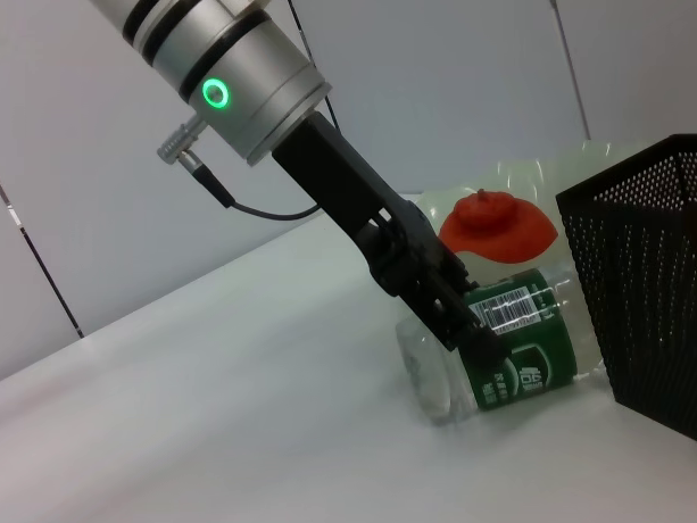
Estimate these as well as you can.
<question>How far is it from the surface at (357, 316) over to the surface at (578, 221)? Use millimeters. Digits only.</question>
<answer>294</answer>
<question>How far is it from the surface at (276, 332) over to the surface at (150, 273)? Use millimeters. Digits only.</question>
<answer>316</answer>
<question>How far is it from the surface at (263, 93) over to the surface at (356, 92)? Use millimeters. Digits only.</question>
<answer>581</answer>
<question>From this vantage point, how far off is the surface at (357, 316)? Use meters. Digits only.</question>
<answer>0.557</answer>
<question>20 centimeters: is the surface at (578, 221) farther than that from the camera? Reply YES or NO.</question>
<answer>YES</answer>
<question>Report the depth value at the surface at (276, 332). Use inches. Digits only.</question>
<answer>23.3</answer>
